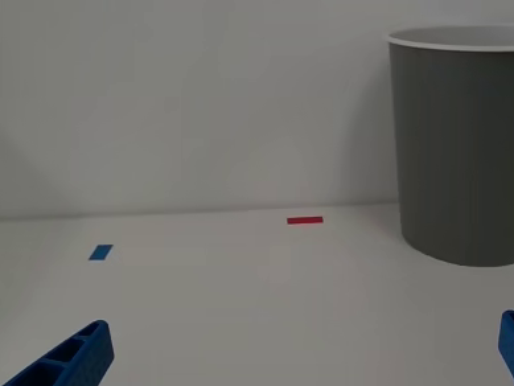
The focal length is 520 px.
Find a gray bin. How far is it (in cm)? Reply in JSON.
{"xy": [480, 138], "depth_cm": 48.2}
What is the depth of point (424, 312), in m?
0.473
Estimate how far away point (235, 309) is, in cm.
48.6
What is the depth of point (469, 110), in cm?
47.2
